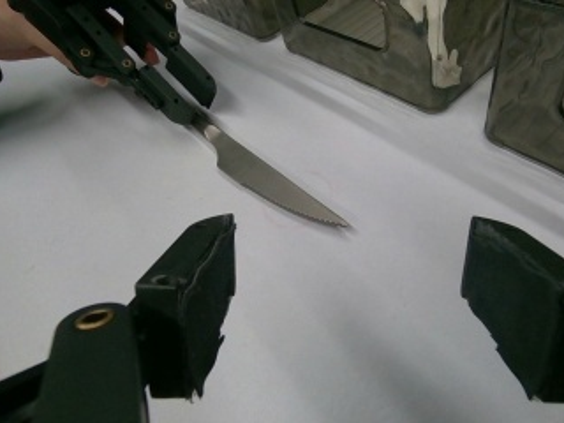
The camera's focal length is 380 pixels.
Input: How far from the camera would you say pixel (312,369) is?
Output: 6.1 in
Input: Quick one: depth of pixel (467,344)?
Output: 5.6 in
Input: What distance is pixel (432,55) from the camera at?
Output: 7.6 in
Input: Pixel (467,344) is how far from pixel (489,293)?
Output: 2.7 in
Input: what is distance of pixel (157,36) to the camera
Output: 10.4 in
